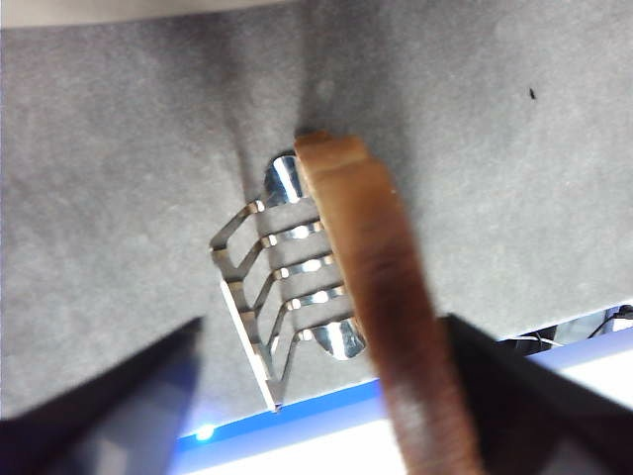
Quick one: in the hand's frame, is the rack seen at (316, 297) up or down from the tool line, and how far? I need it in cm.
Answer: down by 4.4 cm
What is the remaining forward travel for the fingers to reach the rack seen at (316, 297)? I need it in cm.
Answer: around 10.3 cm
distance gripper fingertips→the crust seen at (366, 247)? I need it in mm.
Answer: around 43 mm
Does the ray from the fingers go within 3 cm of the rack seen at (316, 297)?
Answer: nope
